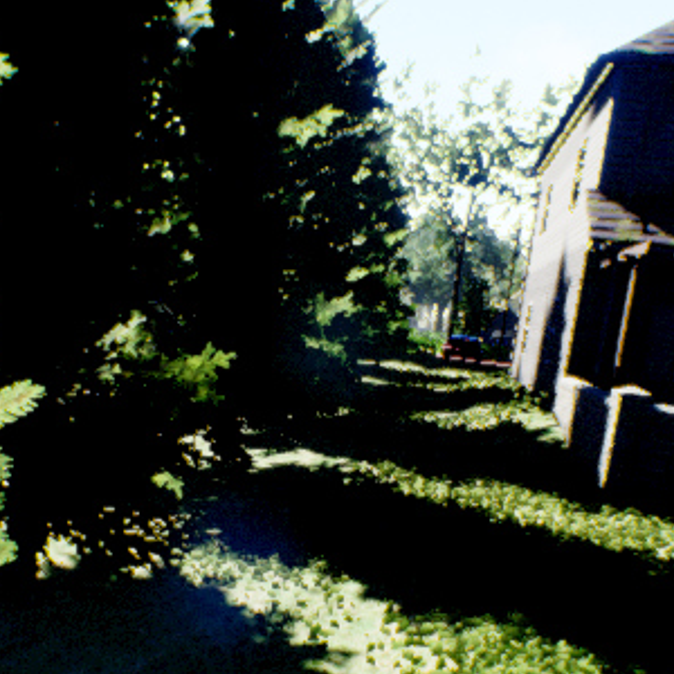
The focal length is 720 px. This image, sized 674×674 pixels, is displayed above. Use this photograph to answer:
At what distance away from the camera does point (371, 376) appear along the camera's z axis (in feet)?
85.7

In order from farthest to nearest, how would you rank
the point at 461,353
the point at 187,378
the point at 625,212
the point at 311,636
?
the point at 461,353 > the point at 625,212 > the point at 187,378 > the point at 311,636

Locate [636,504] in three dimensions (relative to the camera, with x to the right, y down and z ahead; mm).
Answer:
(4264, 2435, 10323)

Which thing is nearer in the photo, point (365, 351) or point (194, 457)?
point (194, 457)

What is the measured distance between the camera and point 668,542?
8.64 meters

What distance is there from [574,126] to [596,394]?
967 centimetres

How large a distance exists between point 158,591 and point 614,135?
12500mm

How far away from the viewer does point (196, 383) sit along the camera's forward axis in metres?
7.48

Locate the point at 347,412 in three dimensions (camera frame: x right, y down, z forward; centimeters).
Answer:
(24, 210, 1934)

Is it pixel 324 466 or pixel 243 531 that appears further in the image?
pixel 324 466

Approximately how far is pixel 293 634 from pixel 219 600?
109cm

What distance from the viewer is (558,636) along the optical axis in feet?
19.5

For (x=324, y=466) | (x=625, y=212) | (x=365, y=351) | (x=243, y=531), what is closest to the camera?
(x=243, y=531)

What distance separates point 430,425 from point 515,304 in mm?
59816

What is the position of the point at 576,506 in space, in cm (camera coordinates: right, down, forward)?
(340, 246, 1025)

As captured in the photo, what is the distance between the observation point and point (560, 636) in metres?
6.02

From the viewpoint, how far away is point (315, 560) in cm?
831

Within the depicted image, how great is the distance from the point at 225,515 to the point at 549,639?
5337mm

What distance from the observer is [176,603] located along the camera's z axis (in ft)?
23.1

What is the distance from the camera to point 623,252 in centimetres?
1319

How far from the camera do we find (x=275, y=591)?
745 cm

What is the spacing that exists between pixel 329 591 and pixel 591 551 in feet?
10.4

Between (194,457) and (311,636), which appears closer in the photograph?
(311,636)
